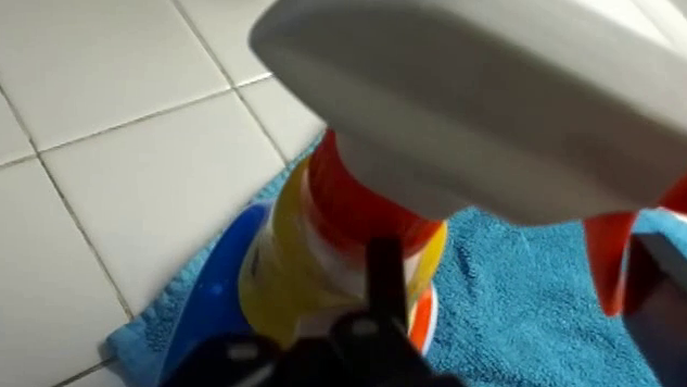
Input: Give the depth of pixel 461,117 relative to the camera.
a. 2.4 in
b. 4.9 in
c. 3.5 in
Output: b
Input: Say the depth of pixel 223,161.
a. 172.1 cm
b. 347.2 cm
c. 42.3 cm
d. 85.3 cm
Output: c
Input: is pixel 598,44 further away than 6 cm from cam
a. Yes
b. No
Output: a
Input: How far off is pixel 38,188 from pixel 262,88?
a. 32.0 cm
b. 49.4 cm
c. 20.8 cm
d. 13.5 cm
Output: d
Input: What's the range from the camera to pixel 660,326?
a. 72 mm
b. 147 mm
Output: b
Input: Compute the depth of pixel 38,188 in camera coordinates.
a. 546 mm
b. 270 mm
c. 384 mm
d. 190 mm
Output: c
